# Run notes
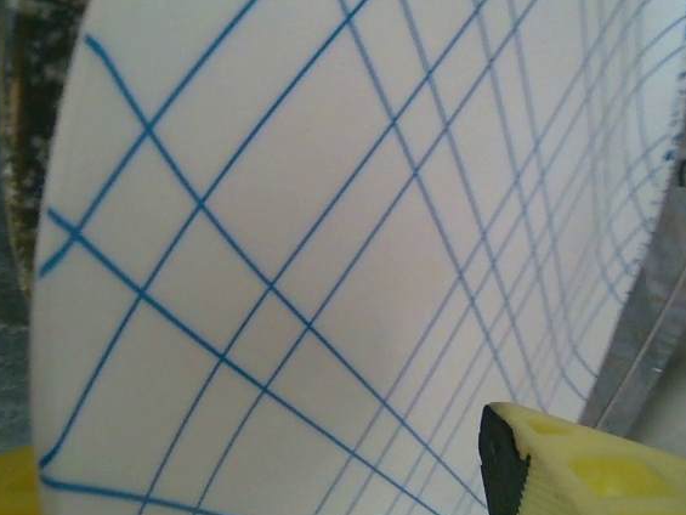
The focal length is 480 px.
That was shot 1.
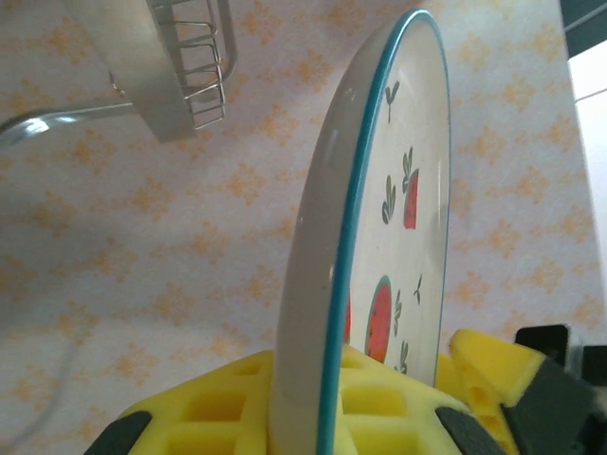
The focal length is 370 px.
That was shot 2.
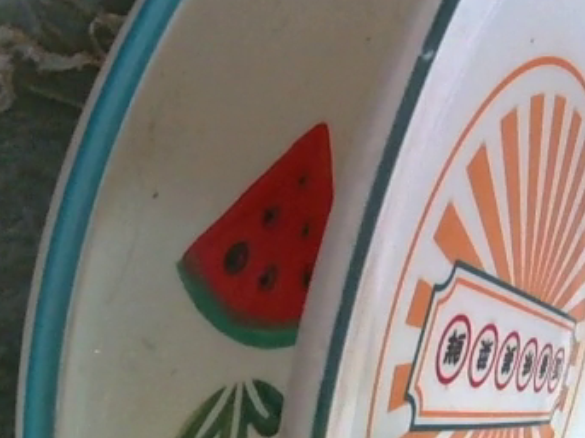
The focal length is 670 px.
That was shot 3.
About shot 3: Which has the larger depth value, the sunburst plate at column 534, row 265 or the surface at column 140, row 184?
The sunburst plate at column 534, row 265

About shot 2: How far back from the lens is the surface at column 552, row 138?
Roughly 572 mm

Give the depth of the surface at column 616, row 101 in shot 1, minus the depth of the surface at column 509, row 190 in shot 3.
56 mm

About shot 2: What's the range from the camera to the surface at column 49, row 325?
Roughly 475 mm

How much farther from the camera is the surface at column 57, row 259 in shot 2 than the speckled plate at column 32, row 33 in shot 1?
410 mm

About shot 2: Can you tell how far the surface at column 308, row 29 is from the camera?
Roughly 518 mm

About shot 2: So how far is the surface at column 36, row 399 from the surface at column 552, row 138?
Roughly 818 mm

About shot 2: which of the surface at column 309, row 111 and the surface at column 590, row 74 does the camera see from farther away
The surface at column 590, row 74

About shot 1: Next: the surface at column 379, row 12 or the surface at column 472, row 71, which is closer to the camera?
The surface at column 379, row 12

